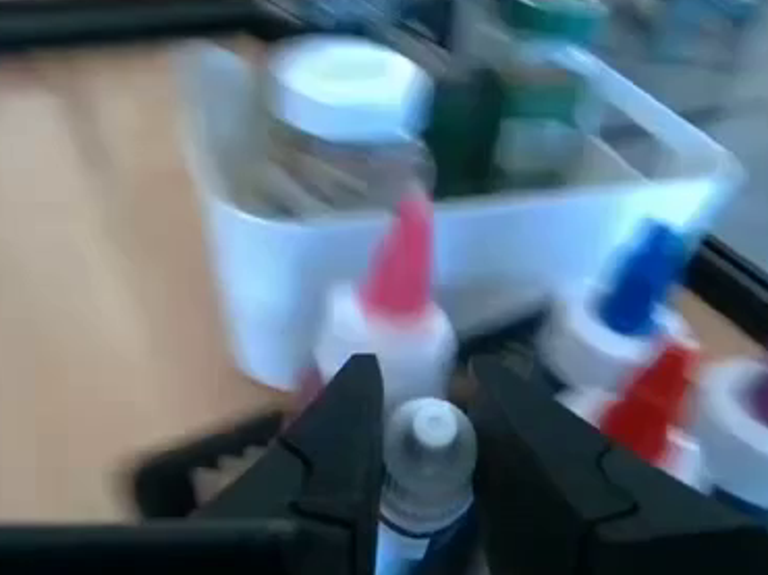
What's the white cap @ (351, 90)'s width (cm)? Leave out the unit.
3.1

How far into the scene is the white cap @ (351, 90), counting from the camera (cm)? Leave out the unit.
19.6

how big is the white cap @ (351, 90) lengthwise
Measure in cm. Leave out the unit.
4.8

